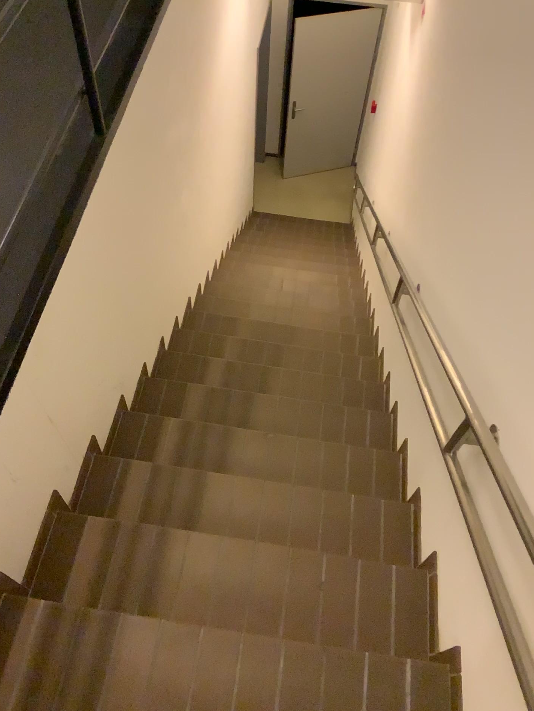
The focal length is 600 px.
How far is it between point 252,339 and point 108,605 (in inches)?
78.2

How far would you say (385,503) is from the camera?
2.21 m

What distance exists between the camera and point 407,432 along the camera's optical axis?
7.97 feet

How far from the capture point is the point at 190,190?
329 centimetres

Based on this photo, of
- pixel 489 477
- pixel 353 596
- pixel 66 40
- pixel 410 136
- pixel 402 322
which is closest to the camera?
pixel 489 477

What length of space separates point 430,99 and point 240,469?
1.99m

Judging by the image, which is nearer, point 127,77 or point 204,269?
point 127,77

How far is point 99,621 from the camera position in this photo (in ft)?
5.02

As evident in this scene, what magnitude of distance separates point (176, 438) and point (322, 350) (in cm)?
130

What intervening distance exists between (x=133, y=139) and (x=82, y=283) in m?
0.66

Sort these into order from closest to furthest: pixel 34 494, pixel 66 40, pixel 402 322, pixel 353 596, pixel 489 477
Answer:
pixel 489 477
pixel 34 494
pixel 353 596
pixel 66 40
pixel 402 322

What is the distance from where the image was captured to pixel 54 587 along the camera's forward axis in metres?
1.74

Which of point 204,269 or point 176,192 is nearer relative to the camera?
point 176,192

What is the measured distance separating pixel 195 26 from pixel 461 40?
128 cm

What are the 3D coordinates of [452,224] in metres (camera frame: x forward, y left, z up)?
(2.13, -0.66, 0.47)

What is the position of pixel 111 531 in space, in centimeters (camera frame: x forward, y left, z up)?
(189, 49, -55)

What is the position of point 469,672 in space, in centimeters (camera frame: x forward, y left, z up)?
(140, -47, -74)

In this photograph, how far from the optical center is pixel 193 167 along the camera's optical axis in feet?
10.7

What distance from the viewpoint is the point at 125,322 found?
7.85 ft

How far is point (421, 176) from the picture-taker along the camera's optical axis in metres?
2.85

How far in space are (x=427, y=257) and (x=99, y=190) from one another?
136 centimetres

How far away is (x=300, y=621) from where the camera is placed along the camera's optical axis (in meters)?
1.72

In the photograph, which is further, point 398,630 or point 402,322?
point 402,322
